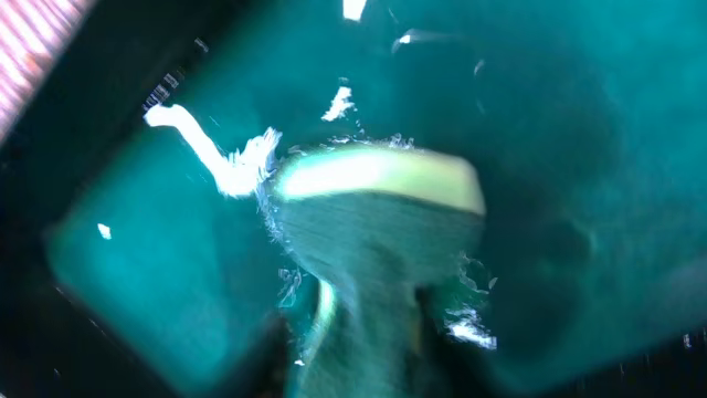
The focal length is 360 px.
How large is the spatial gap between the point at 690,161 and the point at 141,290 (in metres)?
0.201

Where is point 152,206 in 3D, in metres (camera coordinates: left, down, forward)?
(0.079, 0.002, 0.139)

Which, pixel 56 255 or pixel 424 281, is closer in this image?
pixel 424 281

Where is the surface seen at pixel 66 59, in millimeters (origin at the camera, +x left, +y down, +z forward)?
(75, -37, 93)

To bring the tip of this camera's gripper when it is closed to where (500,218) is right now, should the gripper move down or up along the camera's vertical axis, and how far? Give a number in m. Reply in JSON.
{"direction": "up", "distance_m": 0.028}

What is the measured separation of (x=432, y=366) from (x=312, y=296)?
7.9 cm

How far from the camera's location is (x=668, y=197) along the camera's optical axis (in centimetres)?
10.5

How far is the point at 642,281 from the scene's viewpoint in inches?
4.50

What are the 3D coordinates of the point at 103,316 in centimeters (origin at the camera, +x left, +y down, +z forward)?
(11.6, 5.4, 16.3)

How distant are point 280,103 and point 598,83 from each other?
0.094 m

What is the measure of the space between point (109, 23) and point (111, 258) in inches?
3.95

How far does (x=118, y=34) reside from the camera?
96 millimetres

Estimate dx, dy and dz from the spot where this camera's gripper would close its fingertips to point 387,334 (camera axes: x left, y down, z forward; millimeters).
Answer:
(-10, 4, 6)

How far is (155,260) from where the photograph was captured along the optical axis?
147 mm

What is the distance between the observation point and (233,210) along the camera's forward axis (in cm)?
13.3

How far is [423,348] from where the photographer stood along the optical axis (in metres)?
0.072

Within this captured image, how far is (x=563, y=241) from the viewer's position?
0.377 ft

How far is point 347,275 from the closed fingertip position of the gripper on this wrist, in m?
0.013

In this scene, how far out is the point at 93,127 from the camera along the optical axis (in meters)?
0.117

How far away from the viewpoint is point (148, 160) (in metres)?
0.133

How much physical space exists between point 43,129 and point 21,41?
0.053 meters

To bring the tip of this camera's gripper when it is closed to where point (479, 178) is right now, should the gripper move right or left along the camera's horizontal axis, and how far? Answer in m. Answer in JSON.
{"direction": "right", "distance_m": 0.041}

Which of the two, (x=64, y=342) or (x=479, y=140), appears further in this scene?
(x=64, y=342)

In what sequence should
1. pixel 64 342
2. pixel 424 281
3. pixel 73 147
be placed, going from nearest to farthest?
1. pixel 424 281
2. pixel 73 147
3. pixel 64 342

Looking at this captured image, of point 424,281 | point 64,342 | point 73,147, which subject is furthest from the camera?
point 64,342

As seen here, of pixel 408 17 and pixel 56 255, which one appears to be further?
pixel 56 255

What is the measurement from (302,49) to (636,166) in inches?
4.17
